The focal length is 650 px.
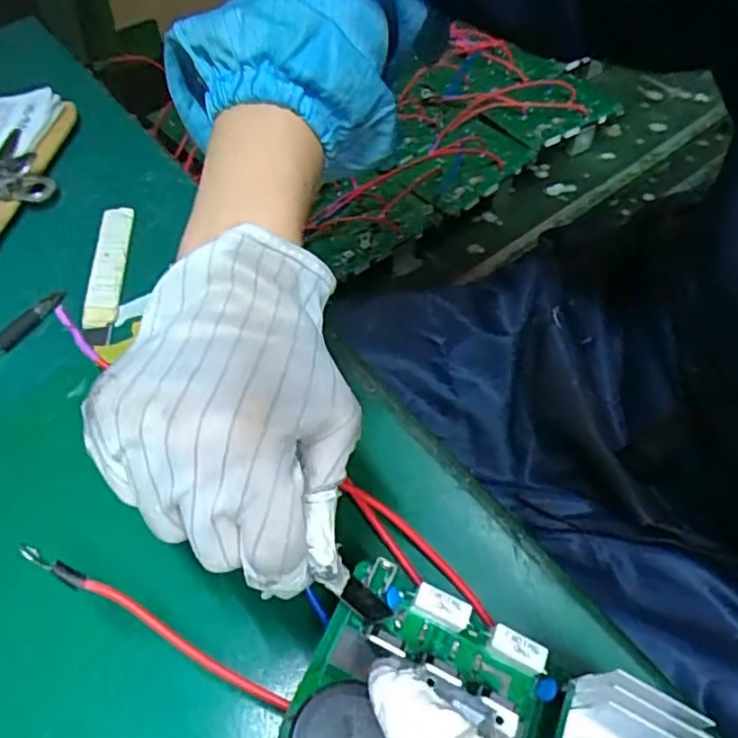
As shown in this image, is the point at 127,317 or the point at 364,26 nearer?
the point at 364,26

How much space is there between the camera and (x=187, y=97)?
1.051 feet

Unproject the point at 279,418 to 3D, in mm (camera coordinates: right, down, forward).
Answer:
(-30, 17, 219)

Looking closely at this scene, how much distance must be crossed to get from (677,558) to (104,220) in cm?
44.8

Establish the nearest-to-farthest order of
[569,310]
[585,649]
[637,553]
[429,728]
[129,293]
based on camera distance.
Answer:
[429,728], [585,649], [637,553], [129,293], [569,310]

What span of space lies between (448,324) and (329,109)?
23.0 centimetres

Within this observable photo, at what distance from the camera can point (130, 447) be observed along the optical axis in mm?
221

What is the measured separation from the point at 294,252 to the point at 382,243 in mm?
499

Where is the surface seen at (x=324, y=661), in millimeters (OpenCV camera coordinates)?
(-17, 111, 245)

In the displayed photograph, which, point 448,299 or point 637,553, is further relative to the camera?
point 448,299

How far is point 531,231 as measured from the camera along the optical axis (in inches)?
31.00

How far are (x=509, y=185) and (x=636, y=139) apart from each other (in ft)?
0.773

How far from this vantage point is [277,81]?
0.906ft

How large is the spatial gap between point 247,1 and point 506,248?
1.798 ft

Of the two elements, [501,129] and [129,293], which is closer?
[129,293]

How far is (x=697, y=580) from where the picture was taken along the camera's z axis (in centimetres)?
38.3

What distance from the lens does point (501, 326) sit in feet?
1.546

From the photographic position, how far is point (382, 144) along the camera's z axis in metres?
0.318

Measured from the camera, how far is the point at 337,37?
11.02 inches

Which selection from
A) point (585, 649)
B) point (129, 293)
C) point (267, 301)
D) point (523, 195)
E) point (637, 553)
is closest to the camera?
point (267, 301)

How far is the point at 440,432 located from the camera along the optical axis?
47.4 centimetres

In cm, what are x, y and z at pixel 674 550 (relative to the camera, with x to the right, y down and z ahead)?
(18.5, 11.0, 39.2)

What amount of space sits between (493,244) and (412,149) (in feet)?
0.592
